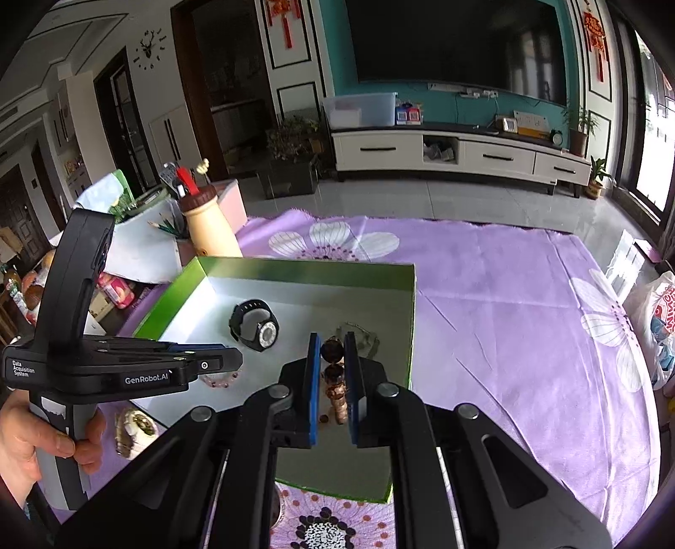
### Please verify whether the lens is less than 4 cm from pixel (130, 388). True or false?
false

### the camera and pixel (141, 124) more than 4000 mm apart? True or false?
false

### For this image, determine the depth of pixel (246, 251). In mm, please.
442 mm

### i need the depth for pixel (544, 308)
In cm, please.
25.1 cm

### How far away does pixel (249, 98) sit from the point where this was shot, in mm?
2986 mm

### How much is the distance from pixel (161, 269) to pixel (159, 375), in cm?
32.5 cm

